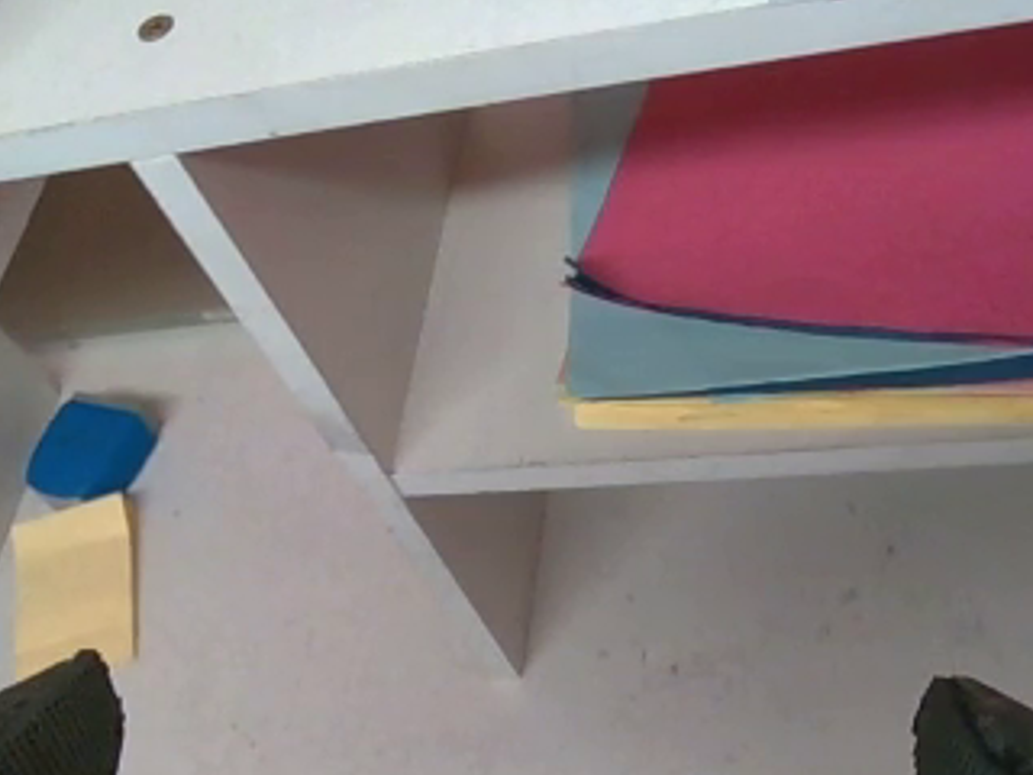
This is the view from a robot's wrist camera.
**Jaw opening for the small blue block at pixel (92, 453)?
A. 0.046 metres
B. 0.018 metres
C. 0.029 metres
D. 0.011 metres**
A

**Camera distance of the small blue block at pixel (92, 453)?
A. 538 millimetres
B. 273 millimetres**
A

